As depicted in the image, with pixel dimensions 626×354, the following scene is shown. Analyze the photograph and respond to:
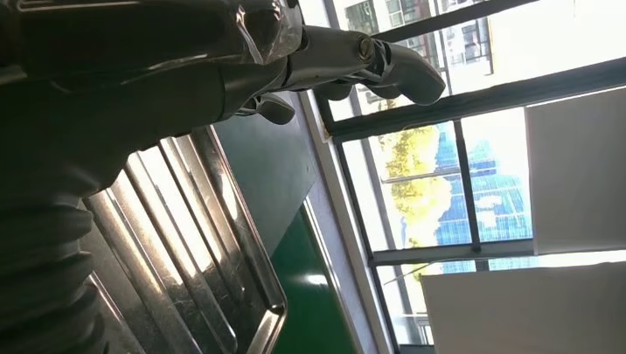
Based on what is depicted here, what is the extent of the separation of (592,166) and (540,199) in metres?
0.272

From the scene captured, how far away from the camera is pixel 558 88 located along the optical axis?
1.942 m

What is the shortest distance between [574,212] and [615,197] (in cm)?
17.9

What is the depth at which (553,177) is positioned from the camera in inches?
77.63

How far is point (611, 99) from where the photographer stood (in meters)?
1.848

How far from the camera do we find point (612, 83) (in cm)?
185.3

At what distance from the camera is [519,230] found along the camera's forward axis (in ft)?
7.343

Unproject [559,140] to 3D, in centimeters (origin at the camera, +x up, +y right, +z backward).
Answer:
(18.2, 122.2, -193.9)

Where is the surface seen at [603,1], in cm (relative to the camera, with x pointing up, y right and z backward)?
(81.1, 134.0, -182.2)

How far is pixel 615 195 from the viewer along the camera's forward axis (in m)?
1.904

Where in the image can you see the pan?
[186, 270]

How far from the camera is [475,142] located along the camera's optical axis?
2.222 metres

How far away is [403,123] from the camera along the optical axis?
2.251 meters
